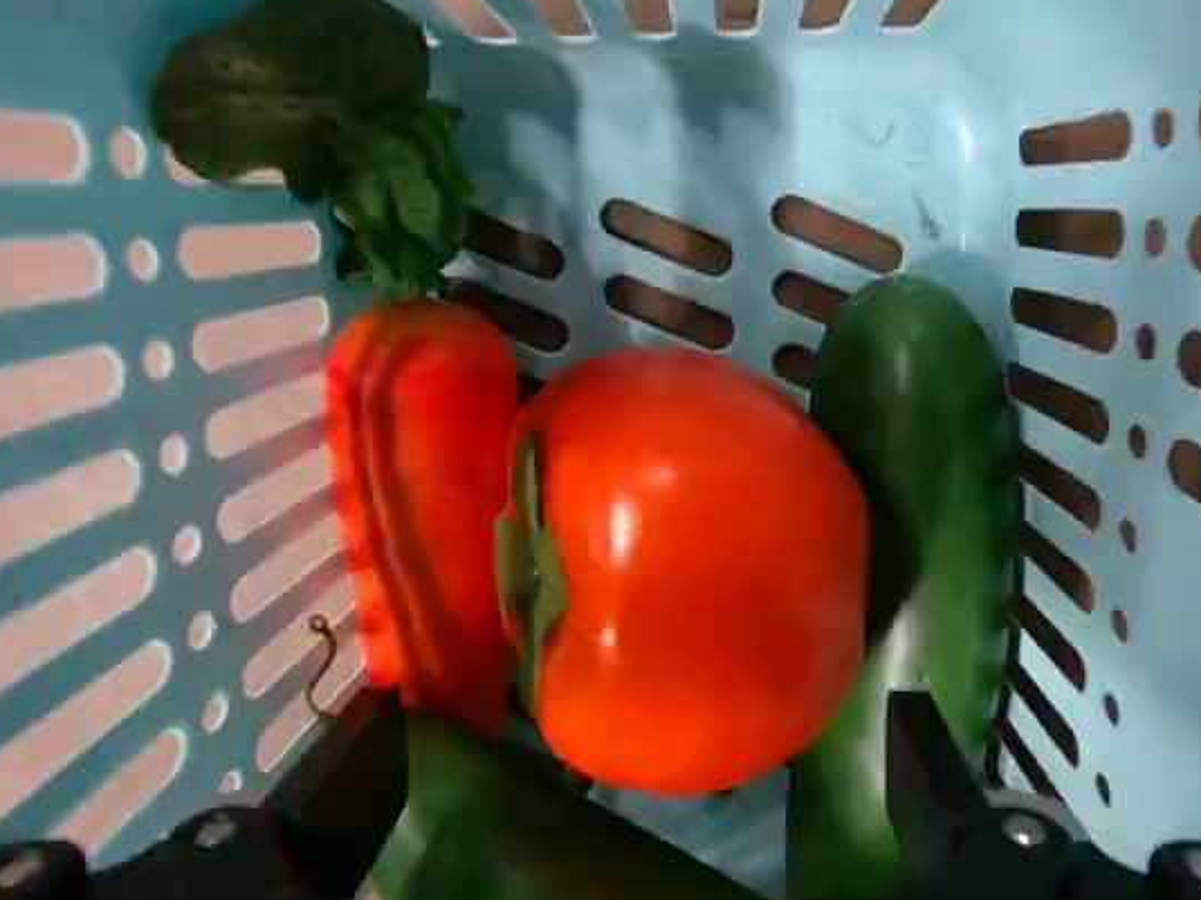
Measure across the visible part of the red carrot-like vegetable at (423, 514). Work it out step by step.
Actual size ≈ 9.2 cm
Endpoints: (423, 299), (423, 705)
Apparent size = 705 − 299 = 406 px
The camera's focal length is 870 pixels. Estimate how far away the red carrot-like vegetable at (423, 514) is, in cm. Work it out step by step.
Depth = focal length × actual size / apparent size = 870 × 9.2 / 406 = 19.7 cm
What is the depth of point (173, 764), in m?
0.149
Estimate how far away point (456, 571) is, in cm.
19.2
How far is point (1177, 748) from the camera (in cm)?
13.2
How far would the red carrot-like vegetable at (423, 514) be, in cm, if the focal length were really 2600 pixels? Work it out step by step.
Depth = focal length × actual size / apparent size = 2600 × 9.2 / 406 = 58.9 cm
